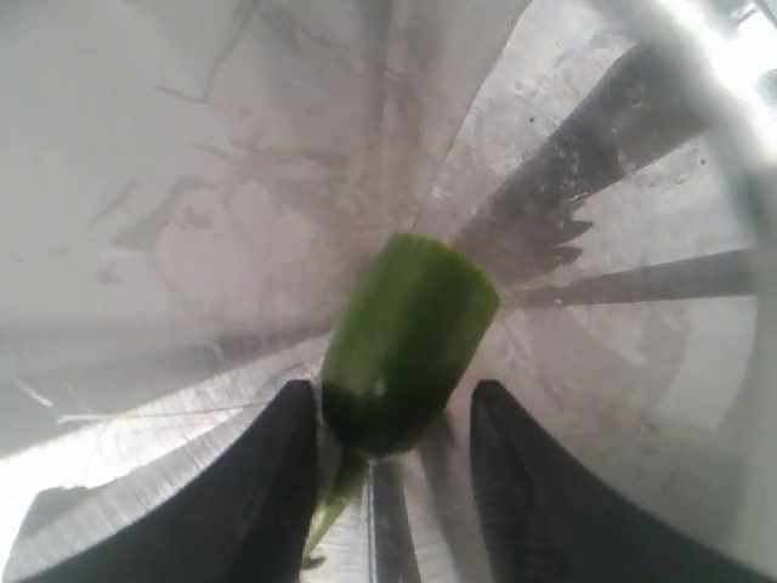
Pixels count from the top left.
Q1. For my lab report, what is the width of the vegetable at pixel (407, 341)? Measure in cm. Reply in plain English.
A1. The true width of the vegetable at pixel (407, 341) is 2.7 cm.

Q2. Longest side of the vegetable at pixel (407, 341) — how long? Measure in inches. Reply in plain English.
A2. Based on the photo, the length of the vegetable at pixel (407, 341) is estimated at 1.7 in.

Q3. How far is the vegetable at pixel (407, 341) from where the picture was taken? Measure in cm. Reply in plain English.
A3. The vegetable at pixel (407, 341) is at a depth of 11.4 cm.

